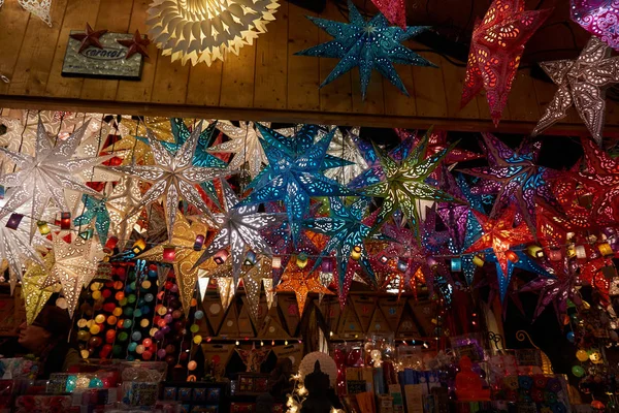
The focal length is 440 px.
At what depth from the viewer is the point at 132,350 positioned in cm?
759

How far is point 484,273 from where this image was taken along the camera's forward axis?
24.3 feet

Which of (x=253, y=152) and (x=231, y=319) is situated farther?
(x=231, y=319)

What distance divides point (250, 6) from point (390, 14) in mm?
793

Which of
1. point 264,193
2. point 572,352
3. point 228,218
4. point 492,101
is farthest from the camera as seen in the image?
point 572,352

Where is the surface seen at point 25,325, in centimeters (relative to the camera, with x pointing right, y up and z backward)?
(-278, -117, -433)

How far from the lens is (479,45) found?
2.54 meters

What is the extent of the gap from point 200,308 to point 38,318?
422 centimetres

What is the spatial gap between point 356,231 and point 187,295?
191 centimetres

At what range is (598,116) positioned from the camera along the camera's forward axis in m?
2.68

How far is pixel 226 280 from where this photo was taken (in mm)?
5062

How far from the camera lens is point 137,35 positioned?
128 inches

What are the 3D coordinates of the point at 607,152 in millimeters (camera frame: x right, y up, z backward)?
(2767, 504, -4117)

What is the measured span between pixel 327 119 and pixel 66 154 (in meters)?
1.94

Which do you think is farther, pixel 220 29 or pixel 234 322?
pixel 234 322

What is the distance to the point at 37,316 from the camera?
4.46 m

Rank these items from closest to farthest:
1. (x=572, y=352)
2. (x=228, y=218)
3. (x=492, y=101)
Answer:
(x=492, y=101), (x=228, y=218), (x=572, y=352)

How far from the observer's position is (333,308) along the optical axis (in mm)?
8648

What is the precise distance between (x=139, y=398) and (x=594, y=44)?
11.6 feet

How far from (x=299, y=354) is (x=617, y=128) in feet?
20.8

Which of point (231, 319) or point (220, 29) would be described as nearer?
point (220, 29)

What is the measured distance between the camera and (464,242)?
15.1 ft

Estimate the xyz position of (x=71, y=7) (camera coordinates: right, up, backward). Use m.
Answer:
(-1.84, 1.53, -3.42)
